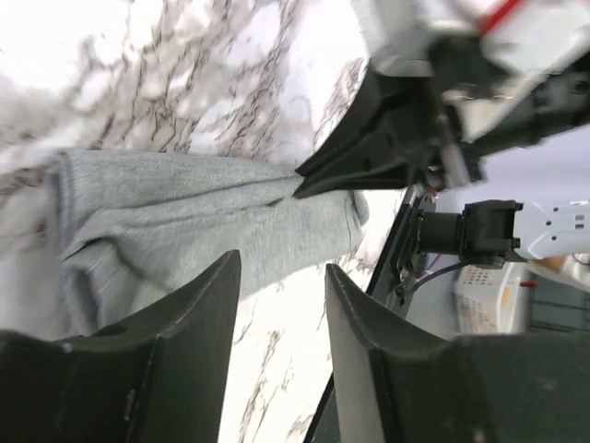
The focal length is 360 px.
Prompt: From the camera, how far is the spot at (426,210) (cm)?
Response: 58.2 cm

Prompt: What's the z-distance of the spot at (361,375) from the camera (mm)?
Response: 65 mm

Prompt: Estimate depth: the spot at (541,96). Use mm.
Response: 161 mm

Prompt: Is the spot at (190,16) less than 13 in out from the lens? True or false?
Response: True

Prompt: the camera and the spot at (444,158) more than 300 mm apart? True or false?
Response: False

